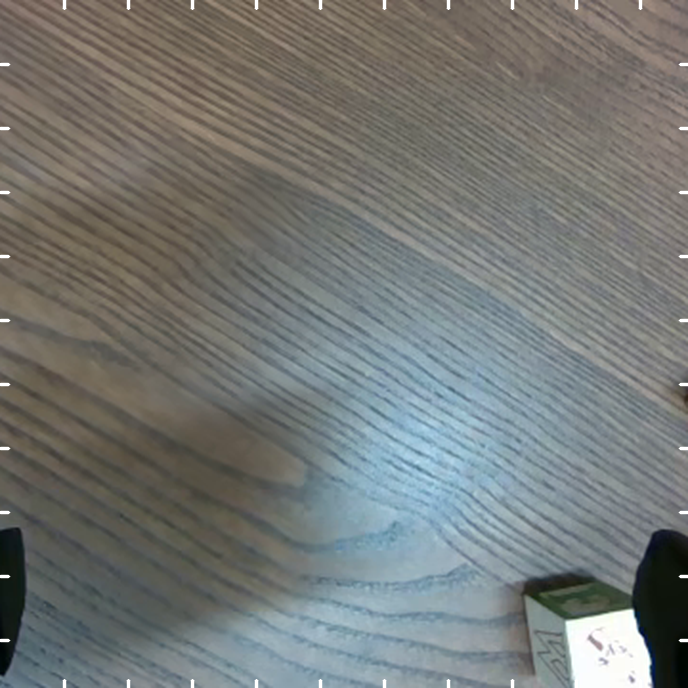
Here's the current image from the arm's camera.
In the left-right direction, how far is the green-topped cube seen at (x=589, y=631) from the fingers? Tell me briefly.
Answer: Approximately 4 inches to the right.
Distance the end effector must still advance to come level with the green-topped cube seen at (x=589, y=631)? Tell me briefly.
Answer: Close to 3 inches.
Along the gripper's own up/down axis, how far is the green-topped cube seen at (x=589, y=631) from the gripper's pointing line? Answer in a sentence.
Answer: Move 4 inches down.
